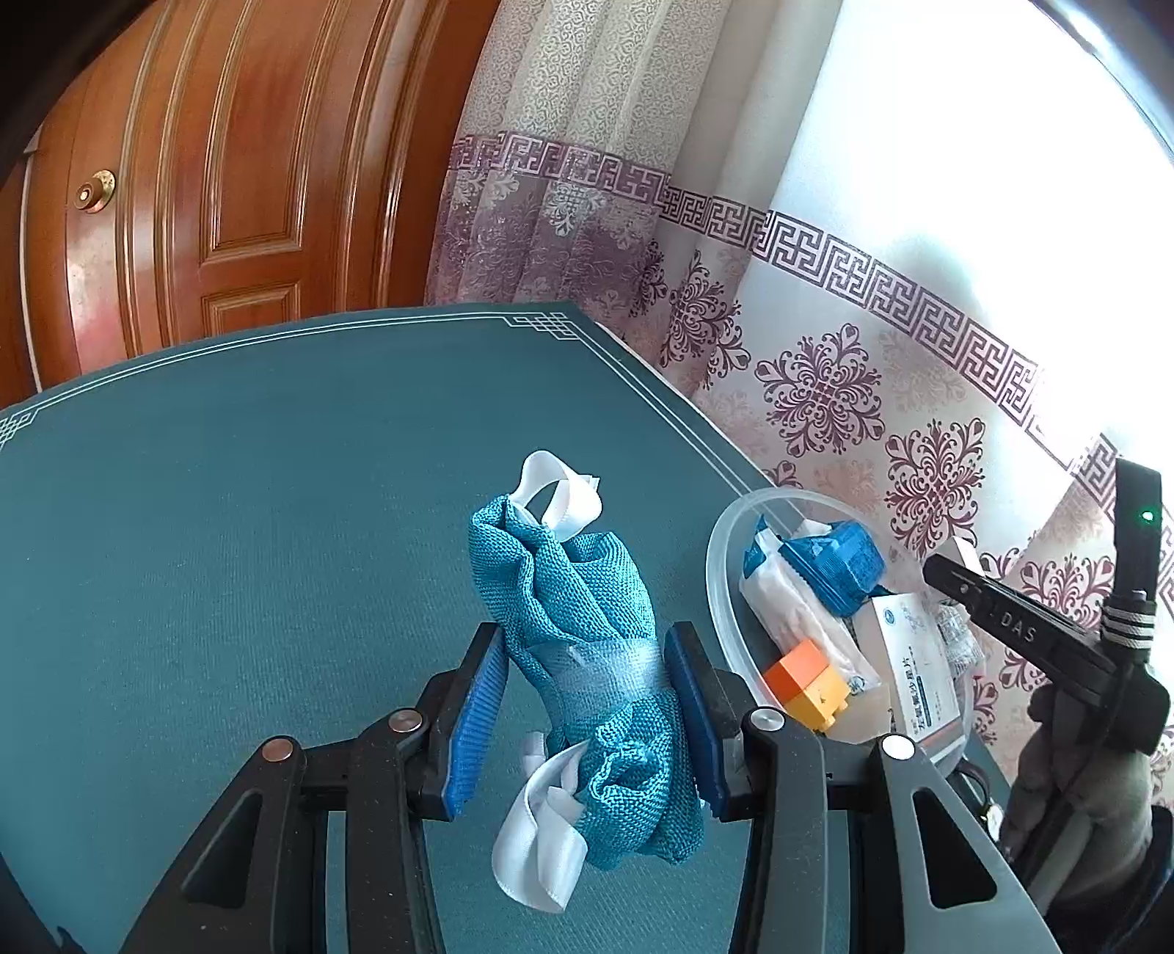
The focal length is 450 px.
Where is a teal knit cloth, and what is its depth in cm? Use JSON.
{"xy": [580, 591], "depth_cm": 10.5}
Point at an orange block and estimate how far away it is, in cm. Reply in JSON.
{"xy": [797, 671], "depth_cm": 18.8}
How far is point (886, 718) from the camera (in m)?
0.170
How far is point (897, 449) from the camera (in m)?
0.342
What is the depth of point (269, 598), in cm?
17.8
